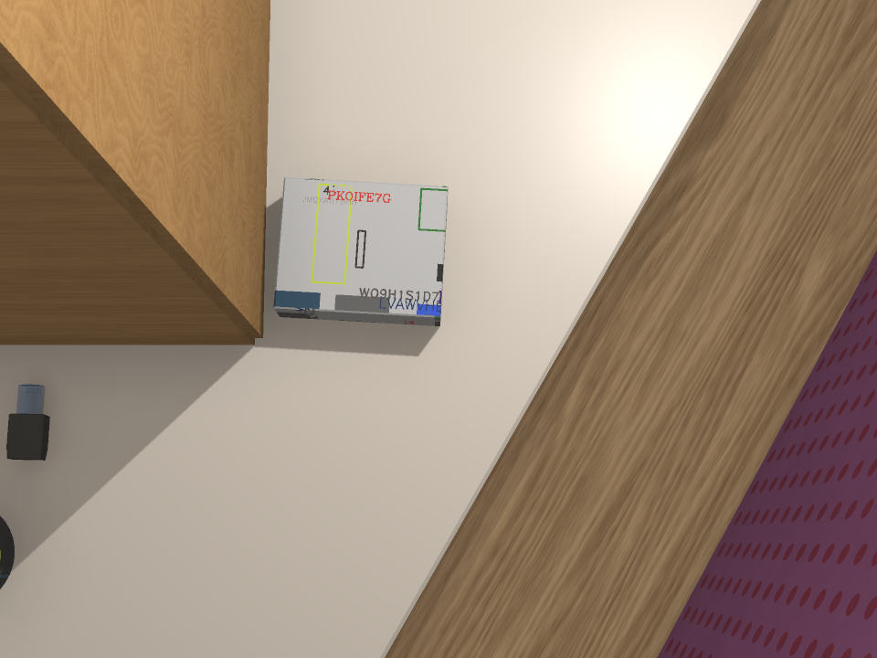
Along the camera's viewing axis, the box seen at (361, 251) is 25 inches out.
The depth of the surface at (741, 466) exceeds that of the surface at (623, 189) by 28 inches.
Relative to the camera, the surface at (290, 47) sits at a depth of 27 inches.
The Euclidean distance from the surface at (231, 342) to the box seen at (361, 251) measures 3 inches.
